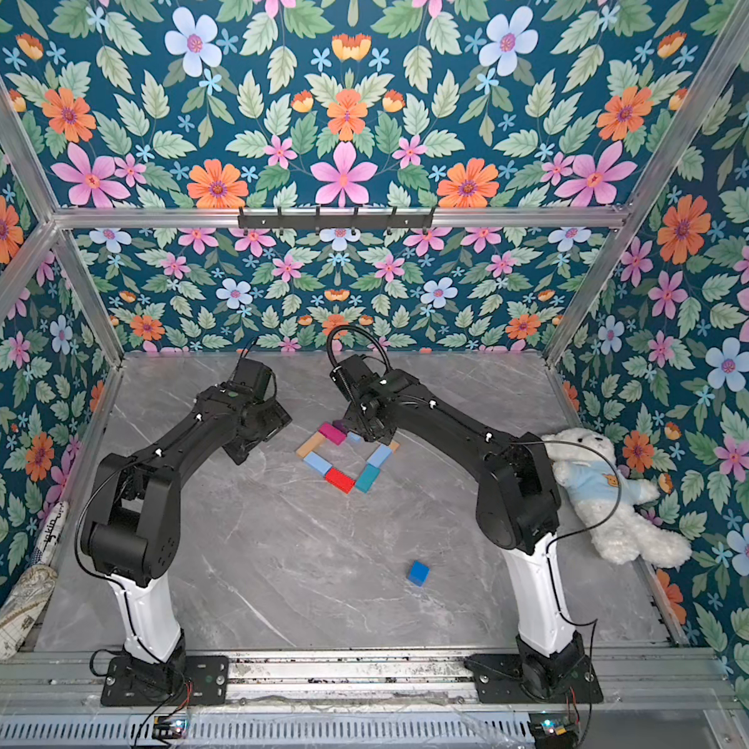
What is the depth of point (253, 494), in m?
0.974
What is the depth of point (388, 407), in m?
0.690
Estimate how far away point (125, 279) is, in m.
1.088
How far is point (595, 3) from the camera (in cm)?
69.6
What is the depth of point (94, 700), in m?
0.733
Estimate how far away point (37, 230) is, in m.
0.918
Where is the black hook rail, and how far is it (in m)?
(356, 220), 0.934 m
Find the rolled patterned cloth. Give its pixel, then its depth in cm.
(12, 627), 77.9 cm
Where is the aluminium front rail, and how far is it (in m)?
(673, 678), 0.764 m
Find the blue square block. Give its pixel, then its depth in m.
(418, 574), 0.851 m
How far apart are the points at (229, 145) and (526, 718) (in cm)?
110.0
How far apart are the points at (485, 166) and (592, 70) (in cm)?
20.5
